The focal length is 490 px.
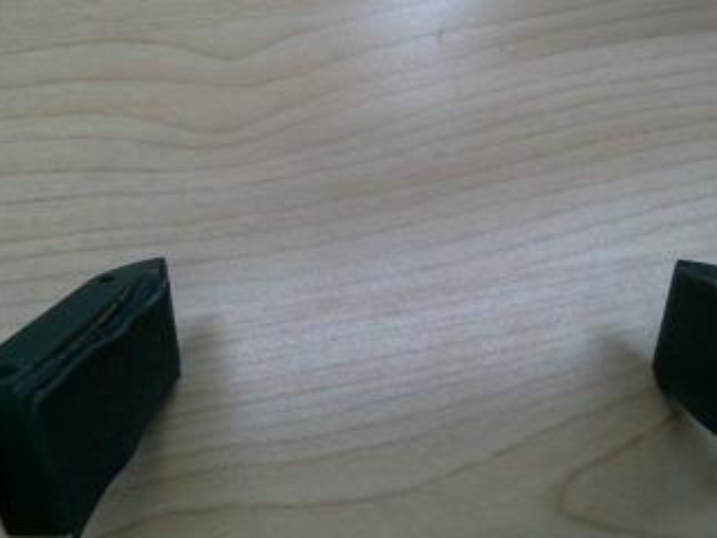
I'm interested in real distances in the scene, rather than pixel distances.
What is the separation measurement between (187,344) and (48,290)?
34 millimetres

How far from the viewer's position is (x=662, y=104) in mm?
122

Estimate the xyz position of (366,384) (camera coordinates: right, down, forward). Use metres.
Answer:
(0.002, 0.023, 0.095)

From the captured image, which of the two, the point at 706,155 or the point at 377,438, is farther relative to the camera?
the point at 706,155

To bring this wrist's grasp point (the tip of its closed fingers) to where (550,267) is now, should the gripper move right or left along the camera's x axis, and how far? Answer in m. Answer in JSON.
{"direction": "right", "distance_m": 0.030}

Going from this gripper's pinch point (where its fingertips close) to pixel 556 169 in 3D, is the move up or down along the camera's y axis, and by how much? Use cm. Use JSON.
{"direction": "up", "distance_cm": 2.6}

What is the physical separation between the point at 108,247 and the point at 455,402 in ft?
0.268

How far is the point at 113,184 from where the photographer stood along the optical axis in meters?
0.115

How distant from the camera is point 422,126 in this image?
0.120 m

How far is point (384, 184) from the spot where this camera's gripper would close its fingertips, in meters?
0.022

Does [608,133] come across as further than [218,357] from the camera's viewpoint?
Yes

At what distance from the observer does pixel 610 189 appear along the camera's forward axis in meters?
0.112

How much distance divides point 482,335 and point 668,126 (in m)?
0.074

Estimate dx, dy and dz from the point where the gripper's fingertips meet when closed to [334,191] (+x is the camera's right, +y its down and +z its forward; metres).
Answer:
(-0.017, -0.020, 0.002)

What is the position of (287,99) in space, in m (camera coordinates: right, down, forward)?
(-0.018, -0.043, 0.124)

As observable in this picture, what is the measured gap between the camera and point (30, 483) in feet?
0.184

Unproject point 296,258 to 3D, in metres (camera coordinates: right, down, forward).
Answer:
(-0.013, -0.002, 0.107)

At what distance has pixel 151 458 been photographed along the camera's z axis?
9.0 centimetres

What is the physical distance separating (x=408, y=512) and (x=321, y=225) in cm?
6.1

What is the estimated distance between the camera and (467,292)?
103 millimetres

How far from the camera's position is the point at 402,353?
0.098m

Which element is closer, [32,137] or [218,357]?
[218,357]

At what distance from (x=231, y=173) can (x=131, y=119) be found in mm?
32

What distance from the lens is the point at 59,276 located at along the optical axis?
0.347 ft
